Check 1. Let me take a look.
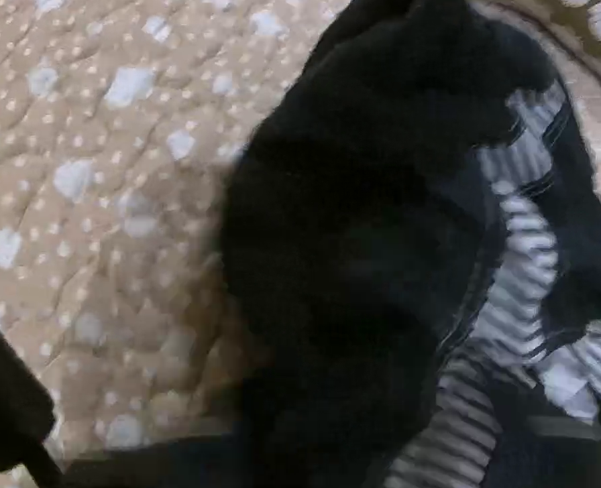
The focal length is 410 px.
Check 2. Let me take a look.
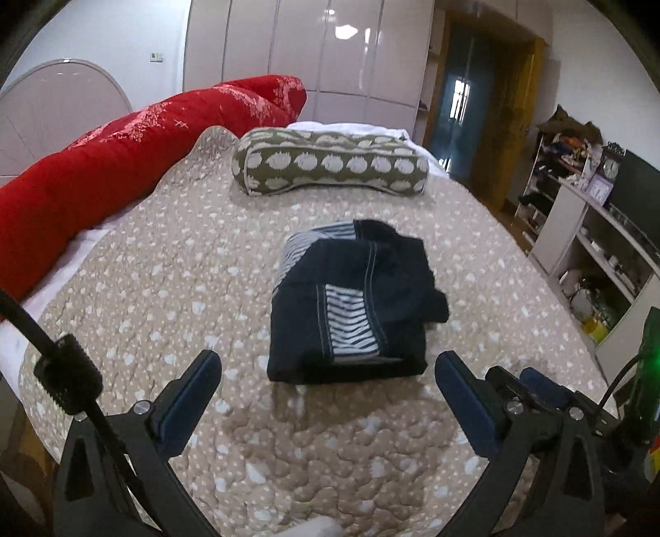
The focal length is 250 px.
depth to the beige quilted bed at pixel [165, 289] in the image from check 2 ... 0.260 meters
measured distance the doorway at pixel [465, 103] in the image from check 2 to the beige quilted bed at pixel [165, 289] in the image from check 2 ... 3.529 meters
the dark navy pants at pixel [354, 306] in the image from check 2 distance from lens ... 0.210 meters
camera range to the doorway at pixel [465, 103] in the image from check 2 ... 2.260 meters
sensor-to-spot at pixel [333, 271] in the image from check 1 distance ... 0.086 meters
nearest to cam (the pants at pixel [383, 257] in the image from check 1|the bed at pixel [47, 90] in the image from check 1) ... The pants
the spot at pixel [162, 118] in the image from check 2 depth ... 0.425 meters
